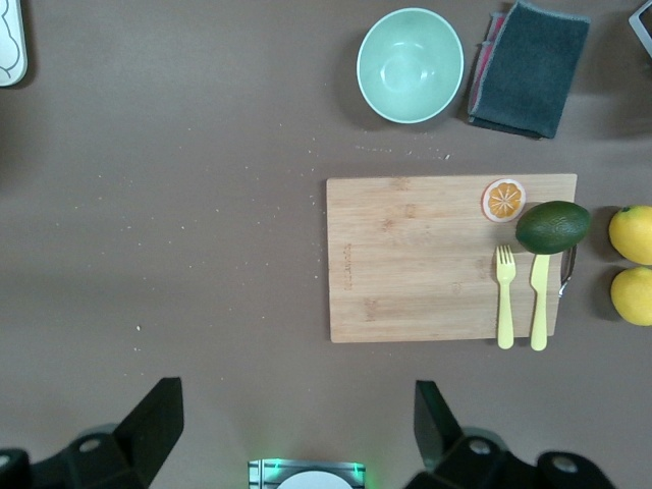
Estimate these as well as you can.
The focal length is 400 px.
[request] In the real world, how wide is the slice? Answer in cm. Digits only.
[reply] 5.6
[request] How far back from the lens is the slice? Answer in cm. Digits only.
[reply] 51.4
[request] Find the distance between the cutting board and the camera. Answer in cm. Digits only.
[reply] 53.3
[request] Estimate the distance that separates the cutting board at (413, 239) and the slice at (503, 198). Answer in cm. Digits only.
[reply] 12.9
